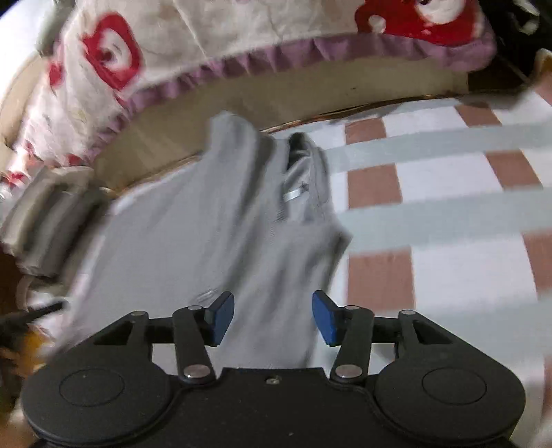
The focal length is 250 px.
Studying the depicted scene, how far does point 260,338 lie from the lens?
0.23m

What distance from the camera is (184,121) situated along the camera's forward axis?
1.661 ft

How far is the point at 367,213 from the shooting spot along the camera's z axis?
26.4 centimetres

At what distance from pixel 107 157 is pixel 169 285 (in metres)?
0.54

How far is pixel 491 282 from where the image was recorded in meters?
0.16

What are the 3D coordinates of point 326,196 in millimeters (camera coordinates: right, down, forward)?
(65, -48, 304)

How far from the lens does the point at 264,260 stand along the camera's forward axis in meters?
0.28

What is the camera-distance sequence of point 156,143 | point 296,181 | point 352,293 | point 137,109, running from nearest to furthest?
1. point 352,293
2. point 296,181
3. point 137,109
4. point 156,143

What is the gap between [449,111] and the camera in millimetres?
293

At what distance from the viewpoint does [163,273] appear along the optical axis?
356mm

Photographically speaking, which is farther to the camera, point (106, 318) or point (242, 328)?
point (106, 318)

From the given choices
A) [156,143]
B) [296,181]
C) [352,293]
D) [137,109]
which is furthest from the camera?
[156,143]

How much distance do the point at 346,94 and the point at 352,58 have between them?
7.8 cm

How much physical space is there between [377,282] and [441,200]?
0.383ft

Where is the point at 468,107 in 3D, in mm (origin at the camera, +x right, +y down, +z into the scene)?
(311, -207, 279)

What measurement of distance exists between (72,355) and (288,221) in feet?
0.89

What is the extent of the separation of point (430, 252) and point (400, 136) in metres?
0.19

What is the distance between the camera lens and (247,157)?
41.2 centimetres

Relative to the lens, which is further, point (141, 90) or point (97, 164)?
point (97, 164)

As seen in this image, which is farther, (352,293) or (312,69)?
(312,69)

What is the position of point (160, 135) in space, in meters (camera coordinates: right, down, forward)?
(-0.273, -0.246, 0.547)

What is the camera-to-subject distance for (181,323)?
0.08 m

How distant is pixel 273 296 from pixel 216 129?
1.174 ft
